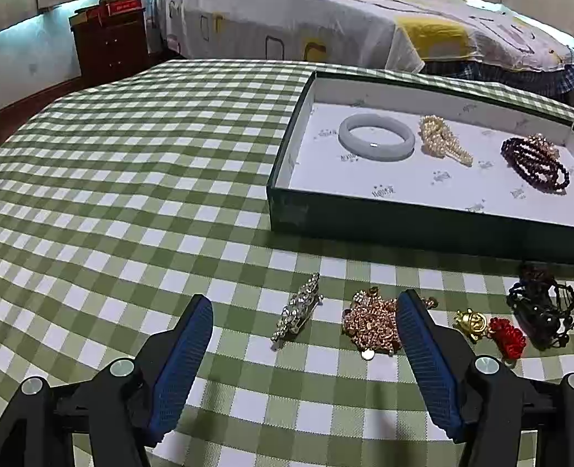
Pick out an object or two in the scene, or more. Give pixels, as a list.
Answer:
- rose-gold chain [372,319]

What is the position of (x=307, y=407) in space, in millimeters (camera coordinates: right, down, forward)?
(8, 77, 136)

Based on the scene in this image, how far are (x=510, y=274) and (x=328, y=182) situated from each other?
145 mm

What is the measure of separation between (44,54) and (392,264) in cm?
254.6

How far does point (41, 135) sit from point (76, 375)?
0.328 m

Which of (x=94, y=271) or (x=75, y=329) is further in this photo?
(x=94, y=271)

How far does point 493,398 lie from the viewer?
6.0 centimetres

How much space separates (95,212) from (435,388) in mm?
244

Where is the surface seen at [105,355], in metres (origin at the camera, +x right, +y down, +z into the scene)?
(-0.094, 0.064, 0.149)

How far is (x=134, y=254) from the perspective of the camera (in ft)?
0.651

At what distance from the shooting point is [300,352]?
156 mm

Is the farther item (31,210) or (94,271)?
(31,210)

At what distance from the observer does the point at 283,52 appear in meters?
0.794

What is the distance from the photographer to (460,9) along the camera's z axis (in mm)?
980

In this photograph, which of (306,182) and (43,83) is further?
(43,83)

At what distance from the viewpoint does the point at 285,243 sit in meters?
0.206

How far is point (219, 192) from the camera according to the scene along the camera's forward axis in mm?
241

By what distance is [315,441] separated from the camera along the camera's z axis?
0.124 metres
